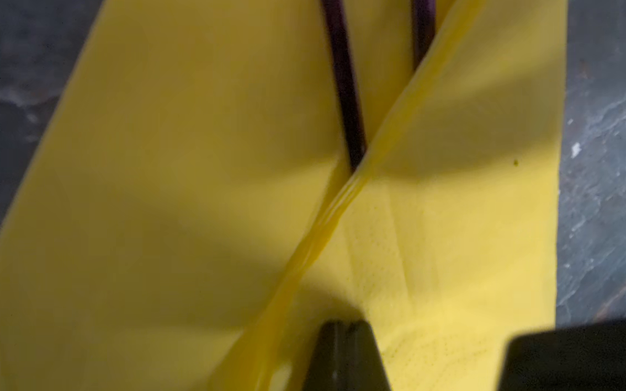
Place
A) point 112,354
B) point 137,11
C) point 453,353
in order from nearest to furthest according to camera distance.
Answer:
point 137,11, point 112,354, point 453,353

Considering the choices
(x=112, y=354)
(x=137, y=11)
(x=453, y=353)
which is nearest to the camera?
(x=137, y=11)

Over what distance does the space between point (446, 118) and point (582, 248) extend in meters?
0.096

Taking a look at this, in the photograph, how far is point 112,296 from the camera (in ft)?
0.248

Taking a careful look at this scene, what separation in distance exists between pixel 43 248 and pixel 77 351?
20 mm

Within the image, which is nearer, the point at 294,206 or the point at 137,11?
the point at 137,11

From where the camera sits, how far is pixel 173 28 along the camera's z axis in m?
0.060

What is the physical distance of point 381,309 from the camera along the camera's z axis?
9.6 cm

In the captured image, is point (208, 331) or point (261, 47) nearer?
point (261, 47)

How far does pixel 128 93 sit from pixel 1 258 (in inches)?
1.27

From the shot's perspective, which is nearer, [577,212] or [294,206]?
[294,206]

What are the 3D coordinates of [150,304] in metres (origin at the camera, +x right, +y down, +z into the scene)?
(-0.031, 0.019, 0.079)

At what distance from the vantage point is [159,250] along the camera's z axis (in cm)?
7.5

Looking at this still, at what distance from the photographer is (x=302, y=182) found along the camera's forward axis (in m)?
0.079

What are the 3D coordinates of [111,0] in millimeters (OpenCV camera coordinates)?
(-31, -28, 56)

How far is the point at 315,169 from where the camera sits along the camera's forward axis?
0.079 metres

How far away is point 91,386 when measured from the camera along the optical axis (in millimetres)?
81

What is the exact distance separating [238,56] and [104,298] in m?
0.048

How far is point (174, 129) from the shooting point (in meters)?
0.067

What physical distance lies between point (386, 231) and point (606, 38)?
8.7 centimetres

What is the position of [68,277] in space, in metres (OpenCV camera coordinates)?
(-0.042, 0.012, 0.071)

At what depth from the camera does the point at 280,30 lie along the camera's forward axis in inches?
2.57

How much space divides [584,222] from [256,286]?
0.391 ft
